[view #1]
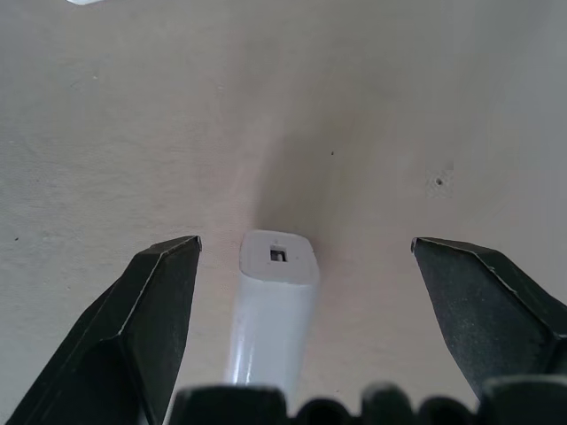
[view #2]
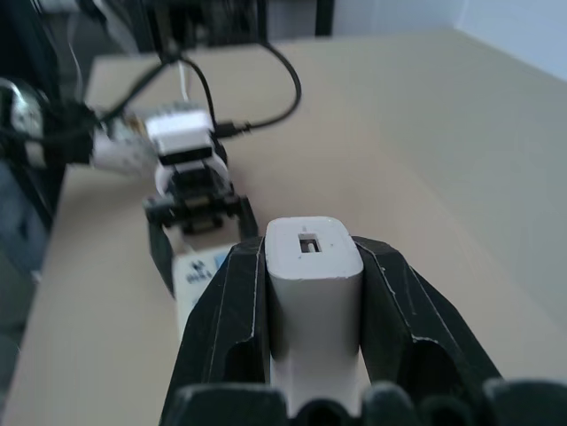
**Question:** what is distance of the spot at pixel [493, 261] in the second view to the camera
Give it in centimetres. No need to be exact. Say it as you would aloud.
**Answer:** Thirty-three centimetres.

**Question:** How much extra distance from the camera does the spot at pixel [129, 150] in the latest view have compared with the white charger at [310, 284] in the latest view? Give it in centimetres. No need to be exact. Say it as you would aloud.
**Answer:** Twenty-six centimetres.

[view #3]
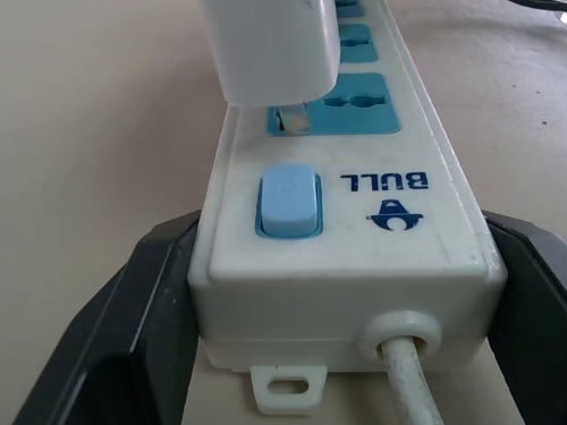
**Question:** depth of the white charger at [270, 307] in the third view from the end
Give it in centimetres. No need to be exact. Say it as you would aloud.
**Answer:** Eleven centimetres.

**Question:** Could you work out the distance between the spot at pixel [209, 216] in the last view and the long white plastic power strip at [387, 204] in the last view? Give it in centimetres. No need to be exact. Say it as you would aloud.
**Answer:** Four centimetres.

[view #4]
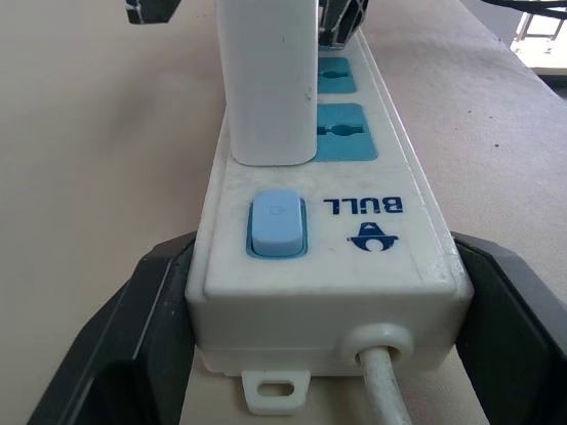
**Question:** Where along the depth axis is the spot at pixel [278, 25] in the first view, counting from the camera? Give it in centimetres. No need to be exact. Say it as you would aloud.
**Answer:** Eleven centimetres.

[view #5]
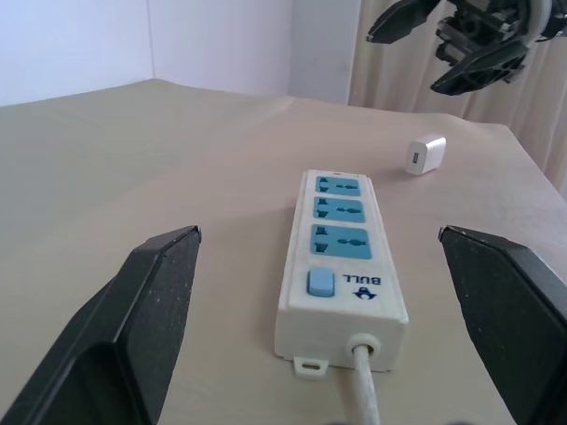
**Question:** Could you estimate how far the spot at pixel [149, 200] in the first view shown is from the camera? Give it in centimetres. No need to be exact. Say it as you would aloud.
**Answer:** Thirteen centimetres.

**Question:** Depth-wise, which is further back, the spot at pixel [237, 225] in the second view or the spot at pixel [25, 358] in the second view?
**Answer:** The spot at pixel [237, 225] in the second view.

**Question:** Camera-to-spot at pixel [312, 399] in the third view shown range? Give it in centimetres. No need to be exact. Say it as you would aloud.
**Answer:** Nine centimetres.

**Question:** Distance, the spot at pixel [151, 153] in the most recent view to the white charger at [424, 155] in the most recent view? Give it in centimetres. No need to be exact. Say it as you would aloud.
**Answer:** Thirty-one centimetres.

